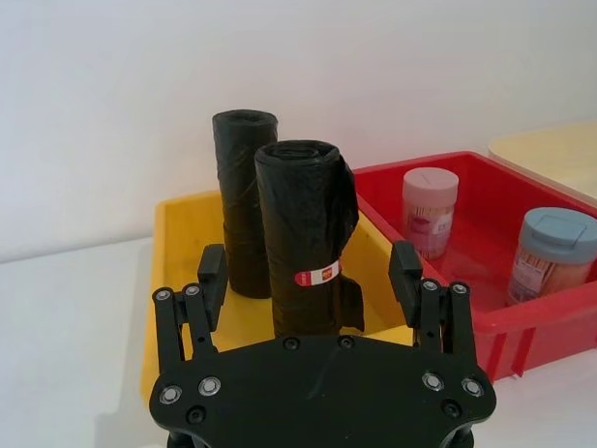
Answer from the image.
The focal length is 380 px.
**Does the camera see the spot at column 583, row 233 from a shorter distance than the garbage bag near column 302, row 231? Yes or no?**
No

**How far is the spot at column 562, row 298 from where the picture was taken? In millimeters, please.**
~237mm

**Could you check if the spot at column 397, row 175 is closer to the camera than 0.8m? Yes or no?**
Yes

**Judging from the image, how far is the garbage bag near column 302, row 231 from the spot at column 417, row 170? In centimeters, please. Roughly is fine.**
~23cm

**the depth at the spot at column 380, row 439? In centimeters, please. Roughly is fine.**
~9cm

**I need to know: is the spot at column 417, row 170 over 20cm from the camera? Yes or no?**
Yes

